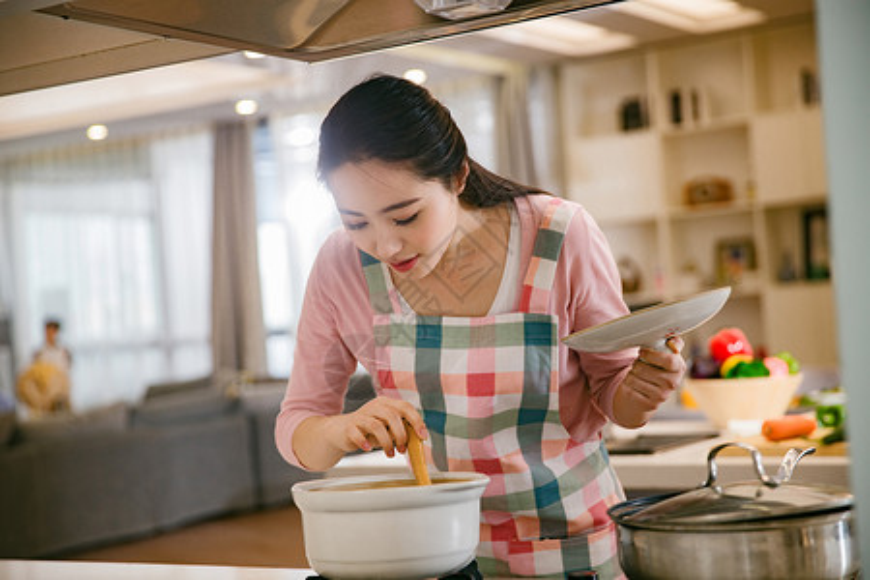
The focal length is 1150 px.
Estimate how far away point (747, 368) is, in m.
2.79
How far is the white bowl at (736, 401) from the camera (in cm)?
280.5
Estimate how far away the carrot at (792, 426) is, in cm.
243.4
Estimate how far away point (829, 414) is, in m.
2.54
